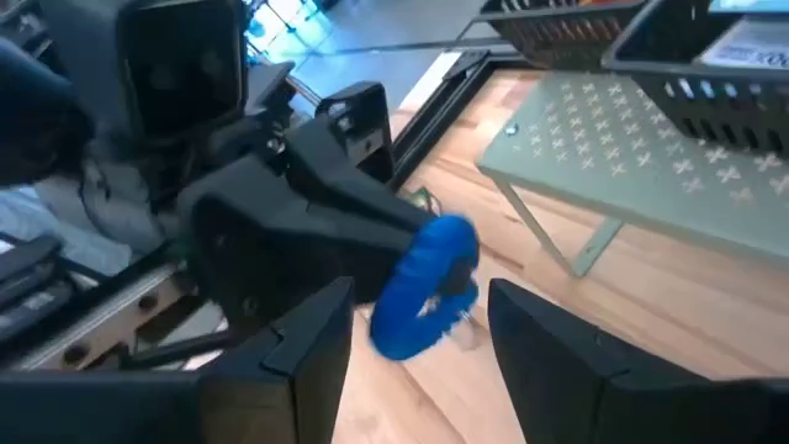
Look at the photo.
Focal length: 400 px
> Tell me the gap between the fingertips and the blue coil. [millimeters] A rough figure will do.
Approx. 2 millimetres.
